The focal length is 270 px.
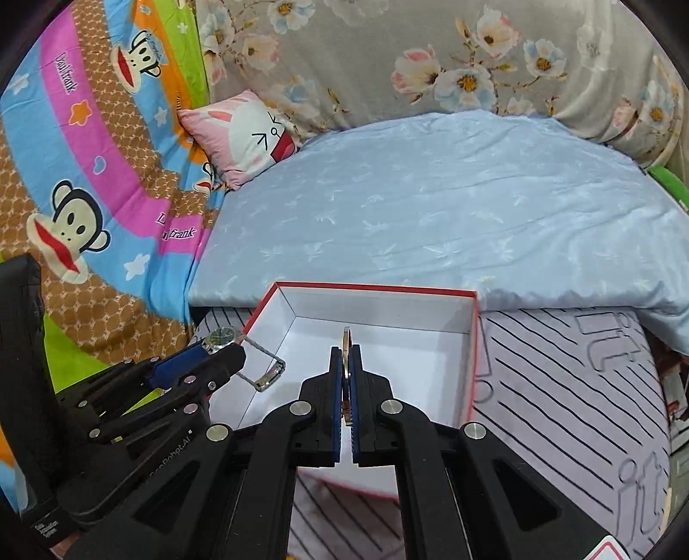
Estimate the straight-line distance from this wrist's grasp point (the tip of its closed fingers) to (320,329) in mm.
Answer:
204

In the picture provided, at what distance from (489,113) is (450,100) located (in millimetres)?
150

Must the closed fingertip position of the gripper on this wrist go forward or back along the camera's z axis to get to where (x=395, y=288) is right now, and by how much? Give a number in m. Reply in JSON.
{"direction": "forward", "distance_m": 0.136}

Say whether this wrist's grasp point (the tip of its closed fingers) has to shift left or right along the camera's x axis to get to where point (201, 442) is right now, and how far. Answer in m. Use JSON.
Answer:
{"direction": "left", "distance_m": 0.042}

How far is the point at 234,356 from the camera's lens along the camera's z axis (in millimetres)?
154

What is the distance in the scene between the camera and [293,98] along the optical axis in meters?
0.803

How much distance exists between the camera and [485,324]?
268 millimetres

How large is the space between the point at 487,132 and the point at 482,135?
0.029 m

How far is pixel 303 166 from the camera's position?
0.720m

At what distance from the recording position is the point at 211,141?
0.672 m

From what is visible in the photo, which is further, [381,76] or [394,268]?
[381,76]

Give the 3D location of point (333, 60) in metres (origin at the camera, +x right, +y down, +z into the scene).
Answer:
(-0.043, -0.778, 0.658)

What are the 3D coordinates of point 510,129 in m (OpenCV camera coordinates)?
(0.509, -0.498, 0.597)

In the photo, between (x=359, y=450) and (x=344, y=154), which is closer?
(x=359, y=450)

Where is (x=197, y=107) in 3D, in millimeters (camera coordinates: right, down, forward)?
(-511, -629, 650)

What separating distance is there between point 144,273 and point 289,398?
0.377 meters

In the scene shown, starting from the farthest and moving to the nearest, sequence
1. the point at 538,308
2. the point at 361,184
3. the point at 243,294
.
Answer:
1. the point at 361,184
2. the point at 243,294
3. the point at 538,308

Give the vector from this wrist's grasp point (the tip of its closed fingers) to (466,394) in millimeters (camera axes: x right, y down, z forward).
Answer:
(95, 46, 56)

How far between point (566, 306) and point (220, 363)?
0.347 metres

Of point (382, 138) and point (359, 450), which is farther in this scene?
point (382, 138)

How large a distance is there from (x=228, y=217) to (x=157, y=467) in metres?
0.631

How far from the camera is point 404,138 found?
71.5 cm

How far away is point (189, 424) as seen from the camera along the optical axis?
7.6cm

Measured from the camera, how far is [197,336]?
38.2 cm

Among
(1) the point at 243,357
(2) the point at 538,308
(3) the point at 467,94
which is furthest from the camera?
(3) the point at 467,94

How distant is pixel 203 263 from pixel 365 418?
49.0 centimetres

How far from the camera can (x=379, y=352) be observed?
0.286m
